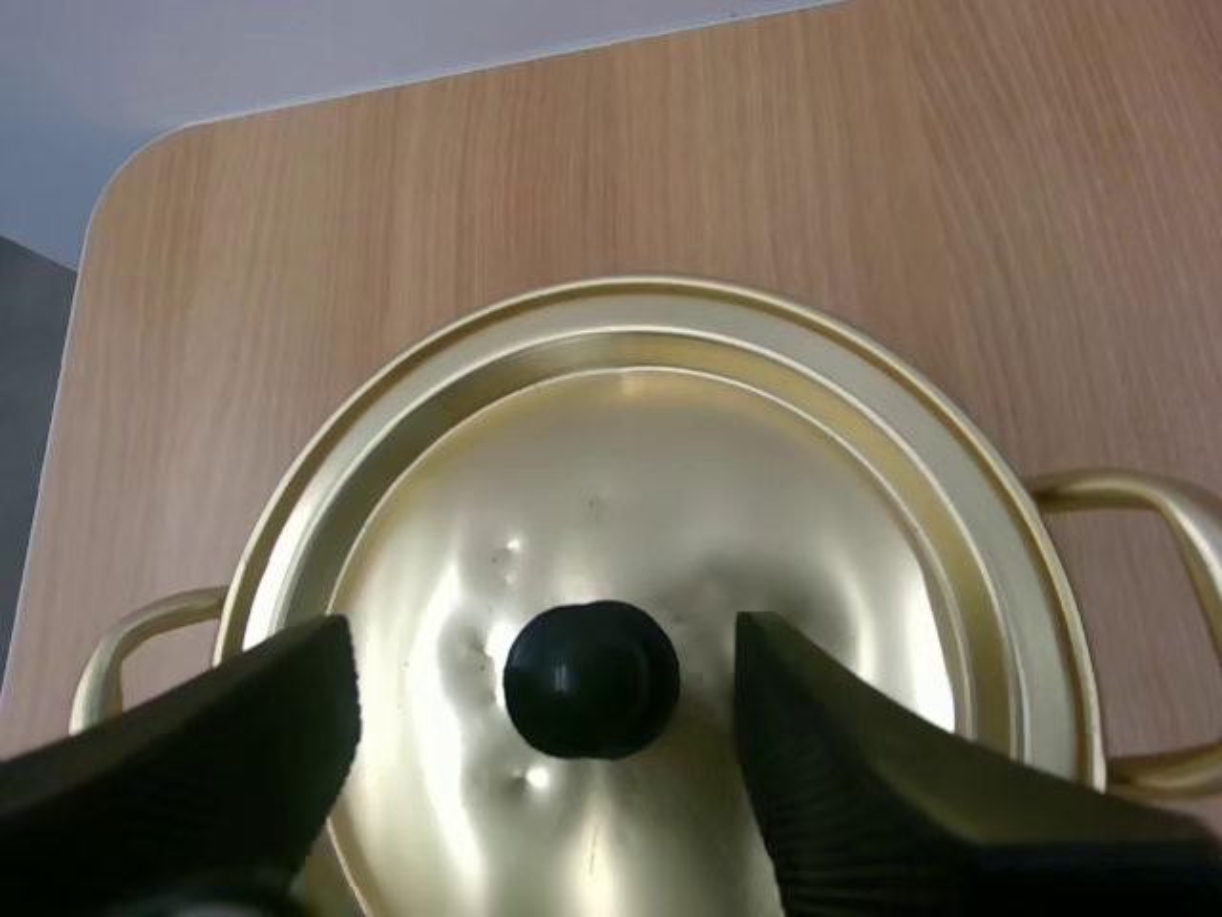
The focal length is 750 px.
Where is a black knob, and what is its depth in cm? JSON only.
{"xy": [592, 669], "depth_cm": 12.3}
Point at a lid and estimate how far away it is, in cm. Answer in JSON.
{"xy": [690, 453], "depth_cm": 15.5}
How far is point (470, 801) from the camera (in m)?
0.142
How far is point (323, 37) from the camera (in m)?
0.268
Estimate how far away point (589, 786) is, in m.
0.137
